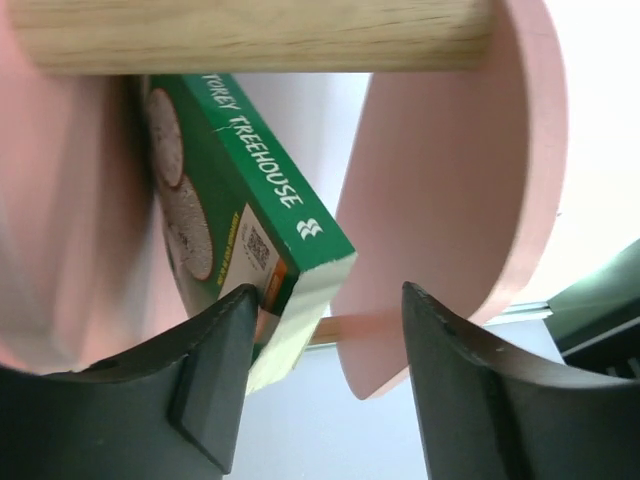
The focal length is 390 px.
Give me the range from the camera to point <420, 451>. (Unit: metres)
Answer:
The camera is 0.719 metres from point <420, 451>.
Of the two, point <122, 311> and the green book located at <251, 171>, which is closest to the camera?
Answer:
Should be the green book located at <251, 171>.
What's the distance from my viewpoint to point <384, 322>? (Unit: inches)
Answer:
About 11.2 inches.
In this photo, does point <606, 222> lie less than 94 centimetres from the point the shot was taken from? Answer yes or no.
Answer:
Yes
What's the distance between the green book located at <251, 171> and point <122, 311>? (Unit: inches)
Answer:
Roughly 3.8 inches in a straight line.
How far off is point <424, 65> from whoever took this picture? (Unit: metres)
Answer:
It's roughly 0.142 metres from the lens.
